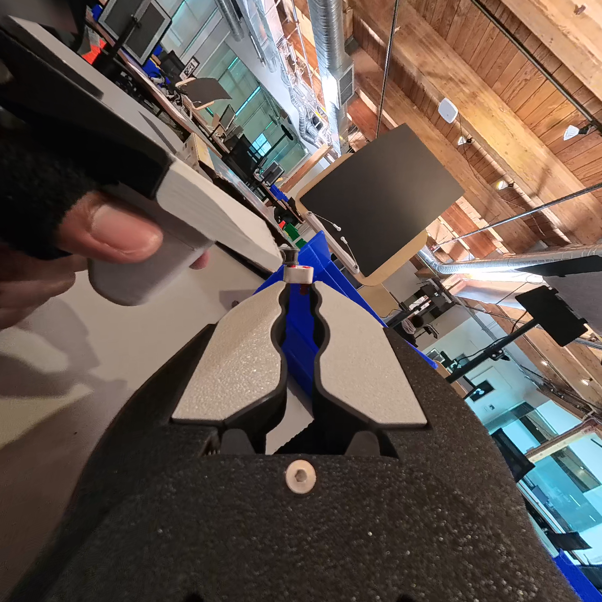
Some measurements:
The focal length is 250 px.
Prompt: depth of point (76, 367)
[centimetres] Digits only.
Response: 14

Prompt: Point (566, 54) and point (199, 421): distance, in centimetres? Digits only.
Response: 316

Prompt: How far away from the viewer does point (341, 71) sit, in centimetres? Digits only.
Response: 368

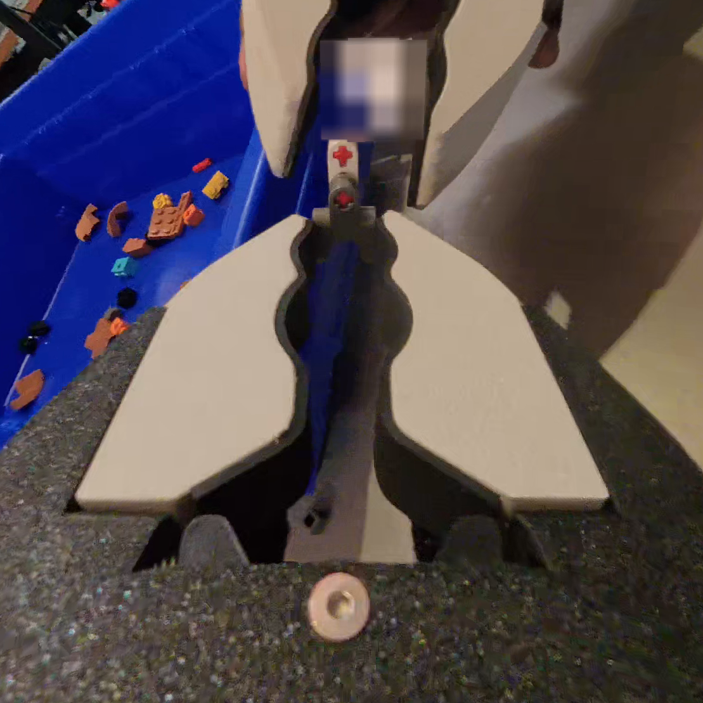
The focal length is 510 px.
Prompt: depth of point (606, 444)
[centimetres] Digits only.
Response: 7

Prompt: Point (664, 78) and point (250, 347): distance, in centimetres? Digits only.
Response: 25

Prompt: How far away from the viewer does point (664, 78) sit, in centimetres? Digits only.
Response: 23

